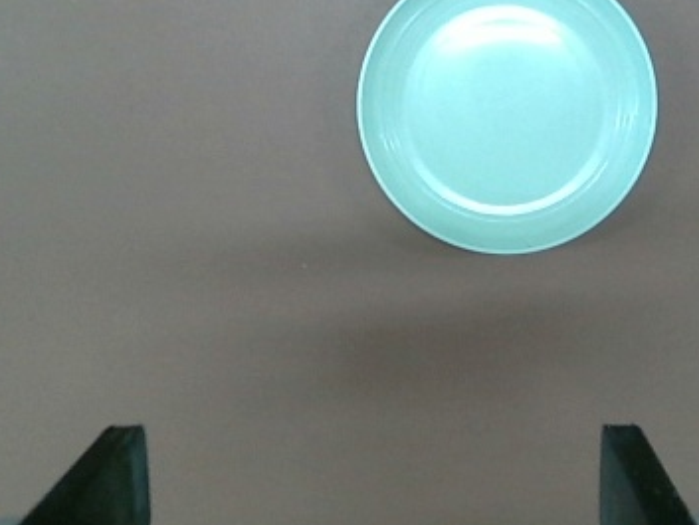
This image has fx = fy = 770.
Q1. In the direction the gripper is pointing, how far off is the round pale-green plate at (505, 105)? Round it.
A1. 15 inches.

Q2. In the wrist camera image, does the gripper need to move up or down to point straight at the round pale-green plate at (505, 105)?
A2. Up.

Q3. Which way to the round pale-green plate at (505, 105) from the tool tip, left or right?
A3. Right.

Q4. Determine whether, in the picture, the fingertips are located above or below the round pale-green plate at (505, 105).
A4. Below.

